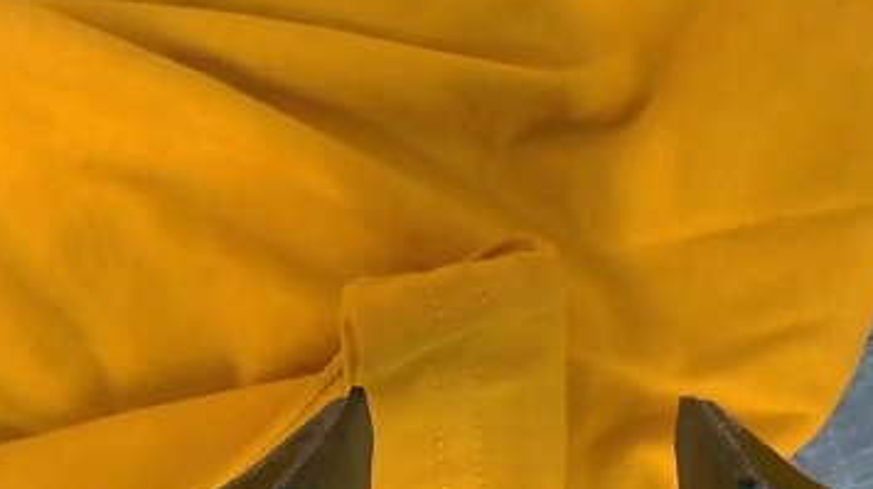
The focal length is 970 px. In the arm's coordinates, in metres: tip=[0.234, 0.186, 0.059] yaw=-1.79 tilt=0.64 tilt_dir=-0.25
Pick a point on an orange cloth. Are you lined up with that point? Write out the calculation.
Orange cloth: at (500, 65)
Going straight down, the gripper lands at: (522, 377)
Offset right in the picture ≈ -0.003 m
Offset up in the picture ≈ 0.054 m
Picture right, in the arm's axes = (cos(yaw), sin(yaw)) = (cos(-1.79), sin(-1.79)) = (-0.217, -0.976)
Picture up, in the arm's axes = (-sin(yaw), cos(yaw)) = (0.976, -0.217)
Move = offset right · picture right + offset up · picture up = -0.003 · (-0.217, -0.976) + 0.054 · (0.976, -0.217) = (0.053, -0.009) m
Goal = tip + move = (0.234, 0.186) + (0.053, -0.009) = (0.287, 0.177) m
Length of the move = √(0.053² + (-0.009)²) = 0.054 m
Lined up (within 0.02 m)? 0.054 ≥ 0.02, so no
